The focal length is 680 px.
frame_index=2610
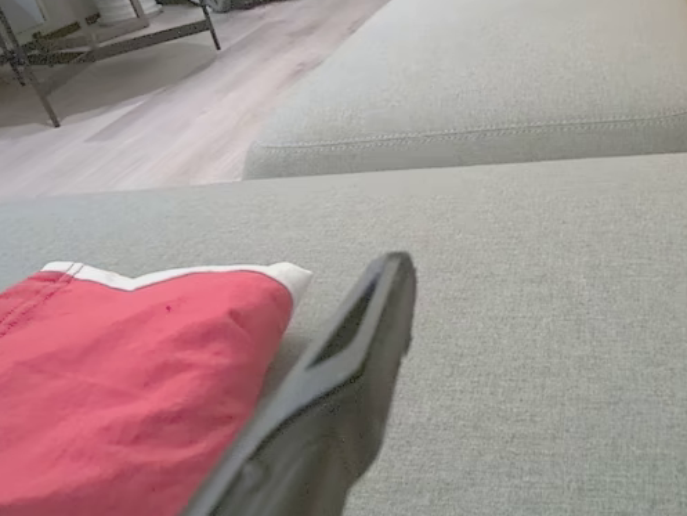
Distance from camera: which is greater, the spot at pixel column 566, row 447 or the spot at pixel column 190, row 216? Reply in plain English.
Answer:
The spot at pixel column 190, row 216 is further.
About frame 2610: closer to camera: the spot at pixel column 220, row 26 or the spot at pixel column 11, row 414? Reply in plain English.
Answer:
The spot at pixel column 11, row 414 is nearer.
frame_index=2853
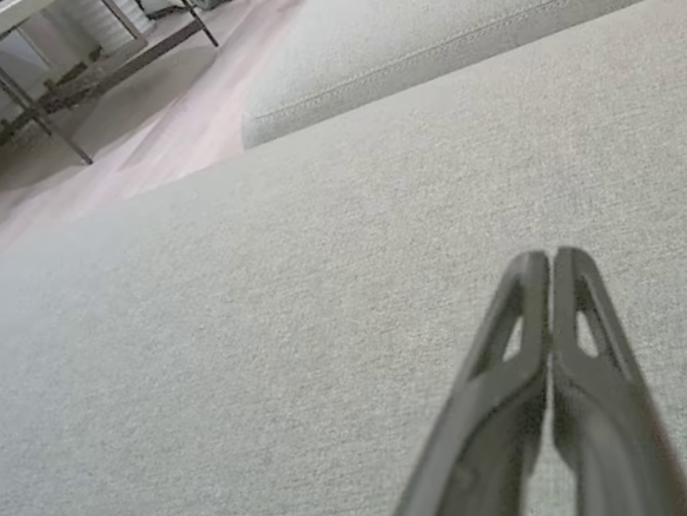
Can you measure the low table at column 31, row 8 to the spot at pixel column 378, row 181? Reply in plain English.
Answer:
Straight line: 213.0 centimetres.
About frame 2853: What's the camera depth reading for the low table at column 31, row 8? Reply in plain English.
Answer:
Approximately 220.4 centimetres.
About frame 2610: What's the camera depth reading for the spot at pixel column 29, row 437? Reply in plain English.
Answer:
The depth is 30.6 centimetres.
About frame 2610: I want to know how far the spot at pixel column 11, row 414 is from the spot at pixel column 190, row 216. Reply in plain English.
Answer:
Approximately 27.1 centimetres.
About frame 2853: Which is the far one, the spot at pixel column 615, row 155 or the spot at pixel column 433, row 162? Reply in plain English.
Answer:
It would be the spot at pixel column 433, row 162.
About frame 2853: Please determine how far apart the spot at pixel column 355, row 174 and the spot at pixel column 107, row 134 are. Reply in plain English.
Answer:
I'd say 224.4 centimetres.
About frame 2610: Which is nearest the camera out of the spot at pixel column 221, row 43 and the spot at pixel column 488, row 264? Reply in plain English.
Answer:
Pretty sure it's the spot at pixel column 488, row 264.
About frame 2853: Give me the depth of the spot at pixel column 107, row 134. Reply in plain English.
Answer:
Maybe 249.4 centimetres.
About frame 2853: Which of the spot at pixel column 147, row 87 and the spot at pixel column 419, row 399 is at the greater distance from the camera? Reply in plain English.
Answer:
The spot at pixel column 147, row 87, I'd say.
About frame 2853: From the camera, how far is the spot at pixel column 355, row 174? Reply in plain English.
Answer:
Somewhere near 41.0 centimetres.
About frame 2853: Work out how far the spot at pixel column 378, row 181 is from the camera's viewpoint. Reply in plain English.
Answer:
It's 38.7 centimetres away.
